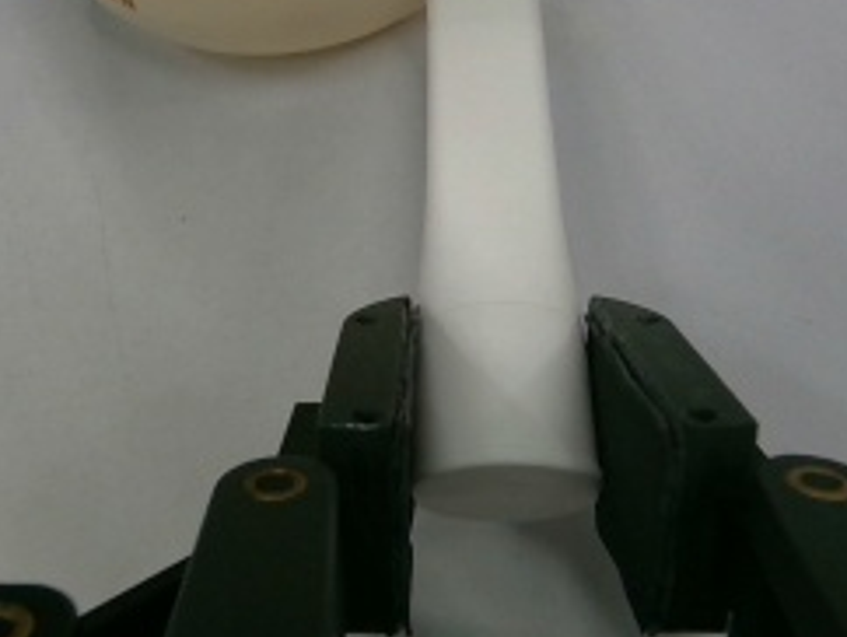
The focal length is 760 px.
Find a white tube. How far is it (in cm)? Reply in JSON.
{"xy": [509, 467], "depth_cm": 7.8}
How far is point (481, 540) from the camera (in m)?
0.116
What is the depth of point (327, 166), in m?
0.145
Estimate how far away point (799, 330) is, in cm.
12.3
